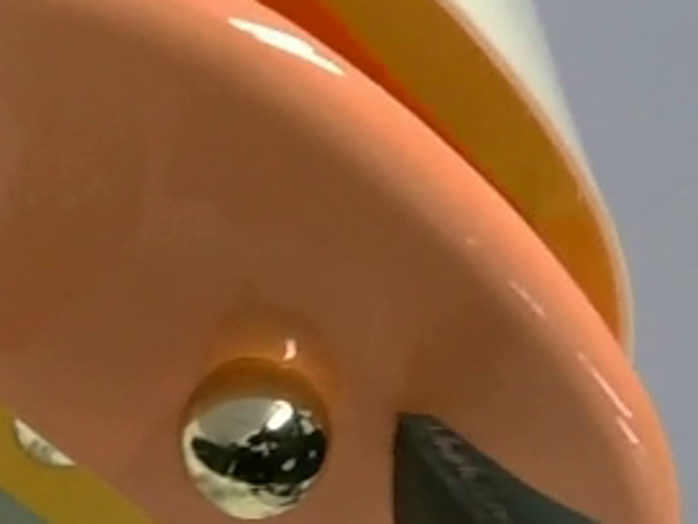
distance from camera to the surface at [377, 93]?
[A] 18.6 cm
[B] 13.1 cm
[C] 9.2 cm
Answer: [B] 13.1 cm
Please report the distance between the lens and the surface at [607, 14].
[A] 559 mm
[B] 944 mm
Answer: [A] 559 mm
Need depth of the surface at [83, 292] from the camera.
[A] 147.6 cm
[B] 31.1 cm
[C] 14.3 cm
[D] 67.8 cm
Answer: [C] 14.3 cm
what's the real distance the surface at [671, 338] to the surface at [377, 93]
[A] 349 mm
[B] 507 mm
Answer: [B] 507 mm
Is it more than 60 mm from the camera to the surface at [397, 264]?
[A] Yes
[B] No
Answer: [A] Yes
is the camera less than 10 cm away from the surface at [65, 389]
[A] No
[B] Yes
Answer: [A] No
